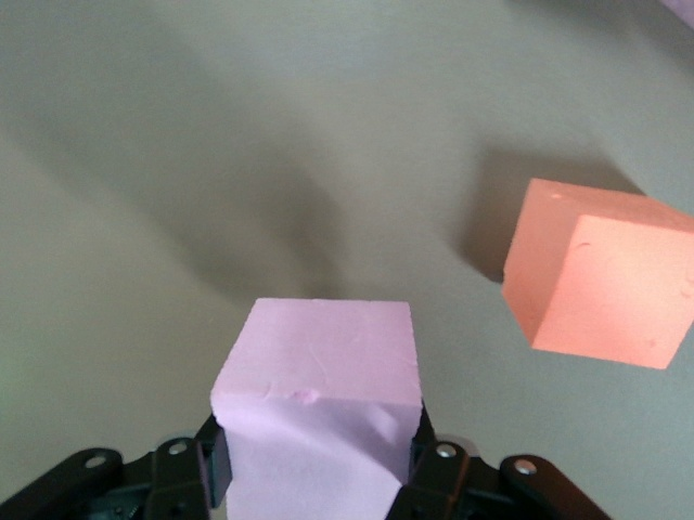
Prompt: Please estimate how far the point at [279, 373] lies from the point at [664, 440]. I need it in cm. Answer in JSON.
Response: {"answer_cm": 27.4}

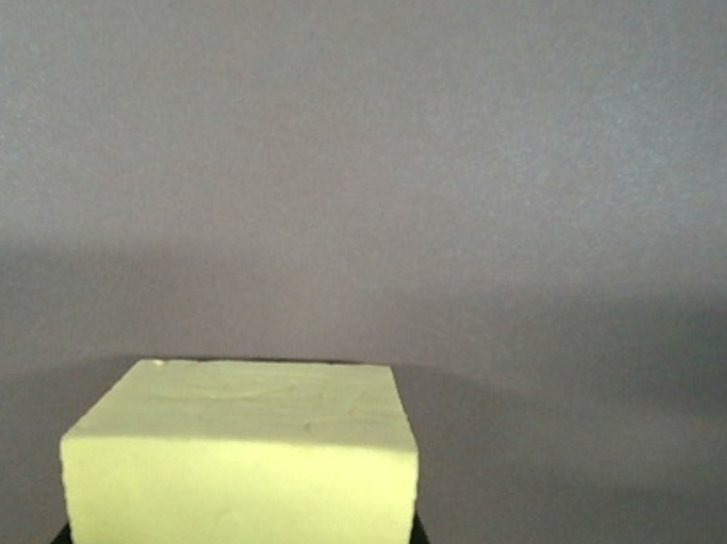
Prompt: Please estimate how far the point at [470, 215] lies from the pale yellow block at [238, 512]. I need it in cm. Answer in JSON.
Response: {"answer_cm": 10.6}

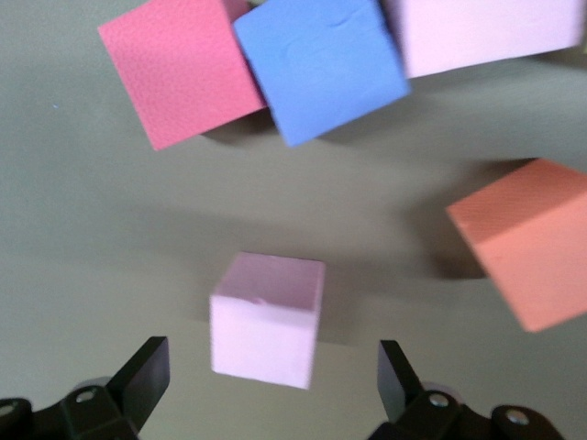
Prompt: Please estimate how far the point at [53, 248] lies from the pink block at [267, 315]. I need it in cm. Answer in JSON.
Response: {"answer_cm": 19.7}

